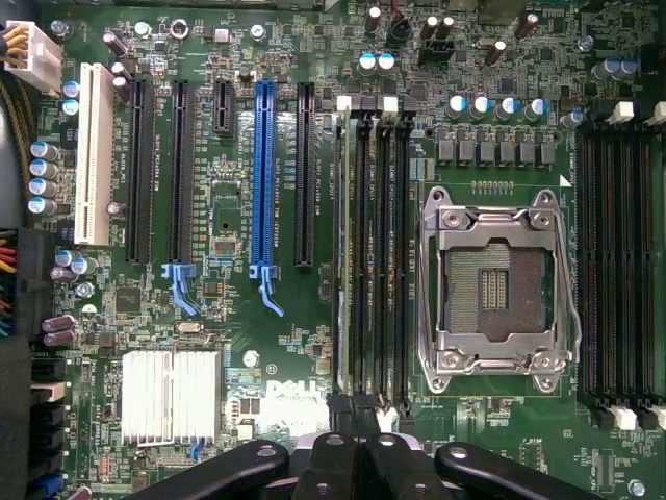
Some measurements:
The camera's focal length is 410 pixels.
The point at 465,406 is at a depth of 20.8 centimetres.
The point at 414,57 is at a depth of 21.5 centimetres.
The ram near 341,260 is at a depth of 20.8 centimetres.
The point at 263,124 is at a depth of 20.5 centimetres.
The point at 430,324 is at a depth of 20.7 centimetres.
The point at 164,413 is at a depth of 19.5 centimetres.
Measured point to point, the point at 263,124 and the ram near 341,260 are 7.9 centimetres apart.
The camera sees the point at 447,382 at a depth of 20.8 centimetres.
